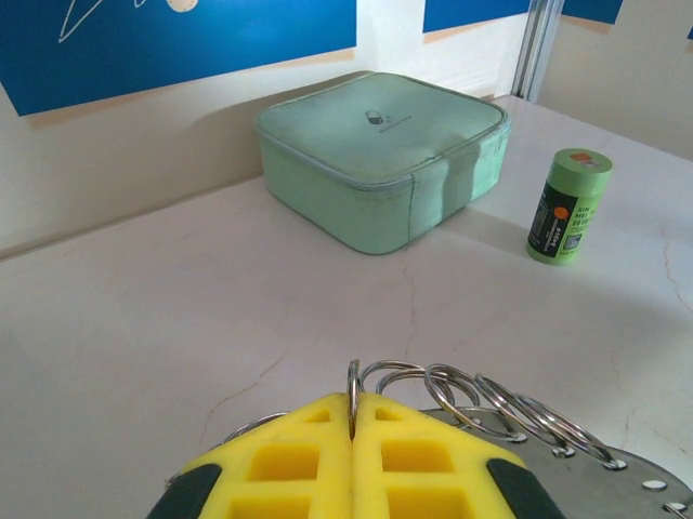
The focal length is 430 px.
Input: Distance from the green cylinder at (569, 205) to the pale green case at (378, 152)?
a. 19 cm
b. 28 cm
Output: a.
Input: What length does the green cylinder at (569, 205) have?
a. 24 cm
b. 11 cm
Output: b.
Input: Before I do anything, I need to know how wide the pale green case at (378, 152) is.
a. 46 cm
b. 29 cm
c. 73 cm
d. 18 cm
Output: b.
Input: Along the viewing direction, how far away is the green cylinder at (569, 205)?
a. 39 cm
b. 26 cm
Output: a.
